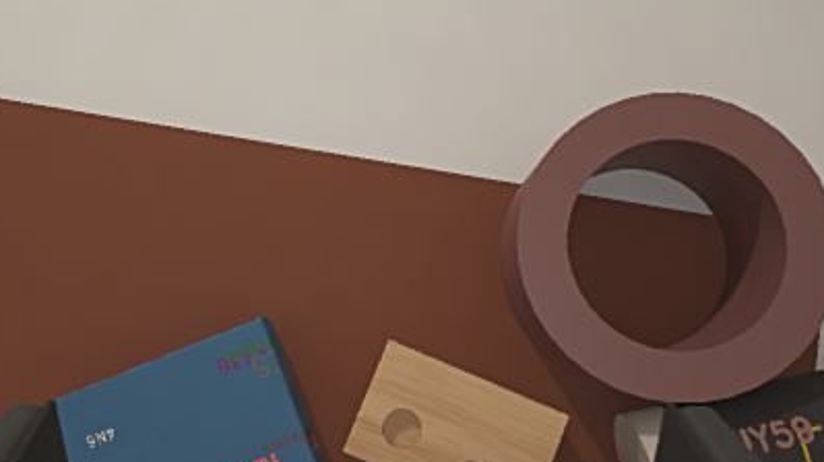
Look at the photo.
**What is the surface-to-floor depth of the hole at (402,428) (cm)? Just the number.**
0.5

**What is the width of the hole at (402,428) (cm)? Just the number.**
1.5

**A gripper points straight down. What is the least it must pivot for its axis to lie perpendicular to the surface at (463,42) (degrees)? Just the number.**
0

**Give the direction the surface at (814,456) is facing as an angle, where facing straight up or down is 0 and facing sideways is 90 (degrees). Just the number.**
5

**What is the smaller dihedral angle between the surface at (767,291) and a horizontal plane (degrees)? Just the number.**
89

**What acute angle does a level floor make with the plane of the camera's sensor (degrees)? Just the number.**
8

